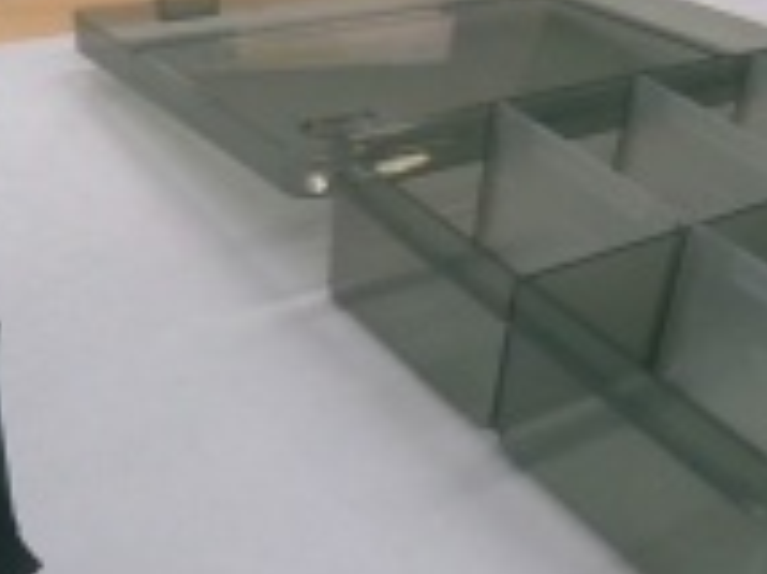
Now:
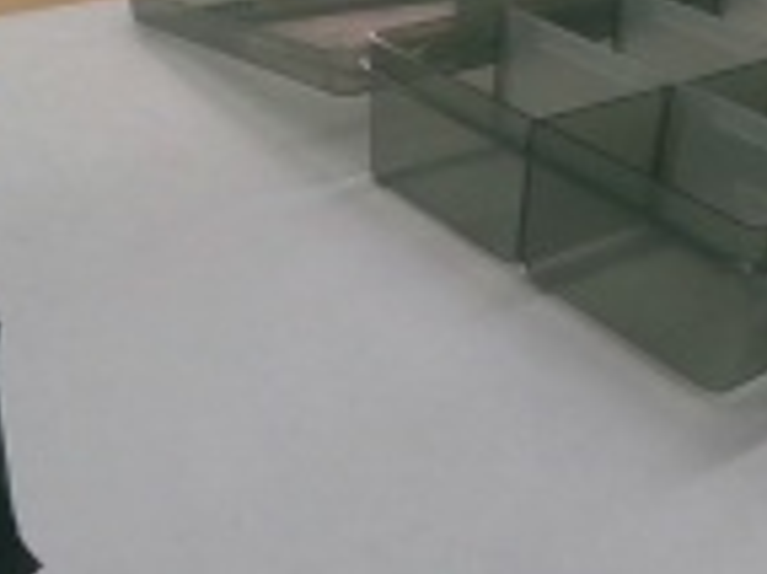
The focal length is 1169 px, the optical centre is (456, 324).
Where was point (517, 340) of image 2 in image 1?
[482, 541]
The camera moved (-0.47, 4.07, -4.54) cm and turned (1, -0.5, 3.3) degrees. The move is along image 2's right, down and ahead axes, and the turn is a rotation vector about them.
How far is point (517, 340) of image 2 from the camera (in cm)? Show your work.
Match in image 1: (482, 541)
Lens distortion: small
Corrected for the turn = (482, 541) rotated by (-1, 0.5, -3.3) degrees = (505, 560)
Disparity in y = 560 - 340 = 220 px
Pixels from centre = 560 - 324 = 236 px
Depth = (focal length × move down - pixels from centre × move ahead) / disparity = (1169 × 4.07 - 236 × (-4.54)) / 220 = (4757.83 - (-1071.44)) / 220 = 5829.27 / 220 = 26.5 cm
